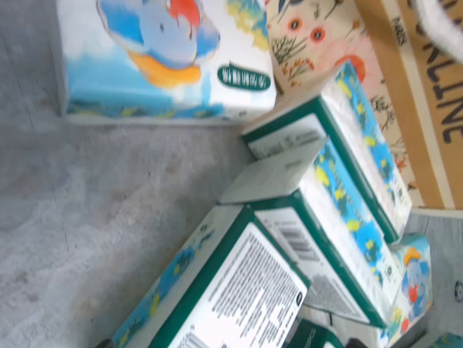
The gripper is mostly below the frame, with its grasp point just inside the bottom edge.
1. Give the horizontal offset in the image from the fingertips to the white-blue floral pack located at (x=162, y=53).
left: 4cm
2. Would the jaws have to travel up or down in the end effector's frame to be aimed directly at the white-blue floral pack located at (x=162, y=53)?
up
